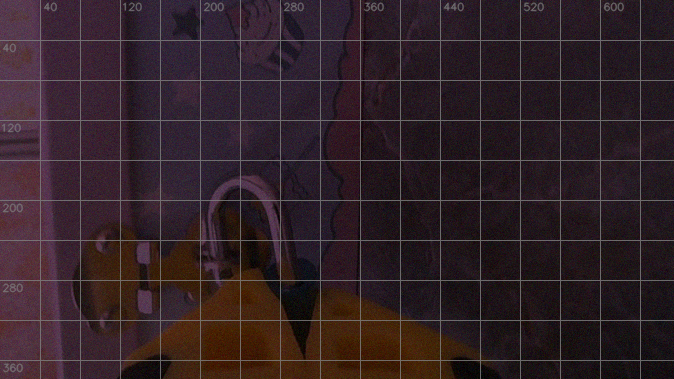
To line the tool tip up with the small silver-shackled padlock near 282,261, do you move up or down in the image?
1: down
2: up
2: up
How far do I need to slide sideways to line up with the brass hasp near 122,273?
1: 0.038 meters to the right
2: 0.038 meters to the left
2: 0.038 meters to the left
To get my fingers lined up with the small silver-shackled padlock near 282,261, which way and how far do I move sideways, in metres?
0.006 meters to the left.
